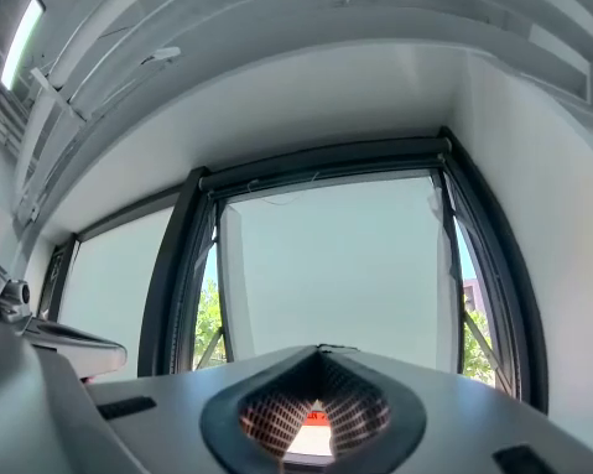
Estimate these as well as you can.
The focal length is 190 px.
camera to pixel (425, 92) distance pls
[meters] 0.401 meters
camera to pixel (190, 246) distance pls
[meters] 0.556 meters
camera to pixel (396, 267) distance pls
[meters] 0.531 meters
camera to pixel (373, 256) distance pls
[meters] 0.559 meters
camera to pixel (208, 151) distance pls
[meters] 0.638 meters
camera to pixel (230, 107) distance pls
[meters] 0.499 meters
